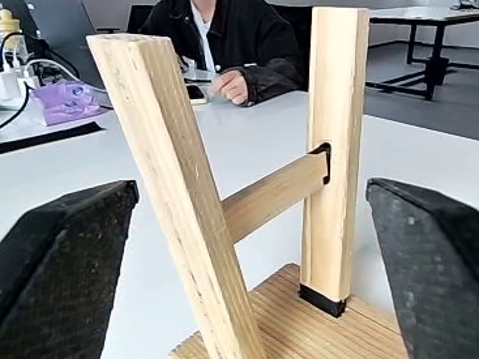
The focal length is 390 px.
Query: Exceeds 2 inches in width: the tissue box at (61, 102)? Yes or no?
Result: Yes.
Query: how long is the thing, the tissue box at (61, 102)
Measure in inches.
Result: 5.8 inches.
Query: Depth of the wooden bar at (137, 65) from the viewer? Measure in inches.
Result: 5.7 inches.
